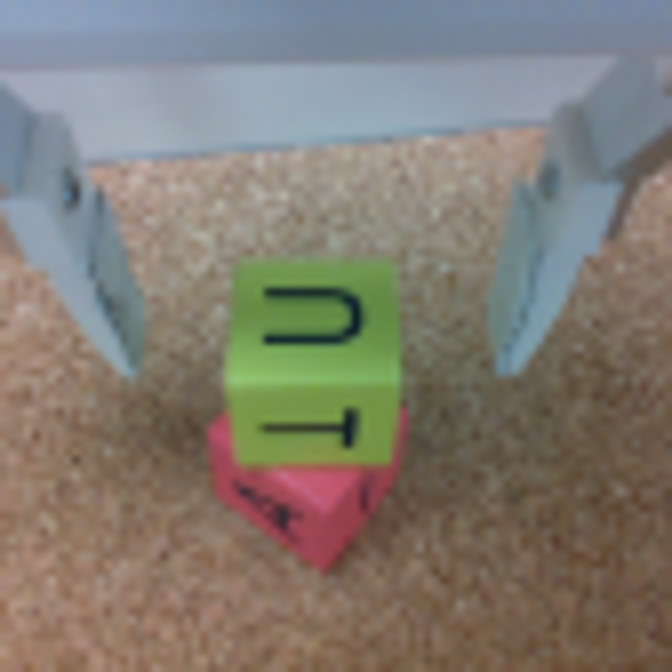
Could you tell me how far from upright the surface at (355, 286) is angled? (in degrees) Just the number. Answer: 86
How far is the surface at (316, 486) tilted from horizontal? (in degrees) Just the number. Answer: 7
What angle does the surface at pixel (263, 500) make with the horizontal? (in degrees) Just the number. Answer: 88
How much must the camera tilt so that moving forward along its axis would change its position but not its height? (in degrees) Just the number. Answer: 54
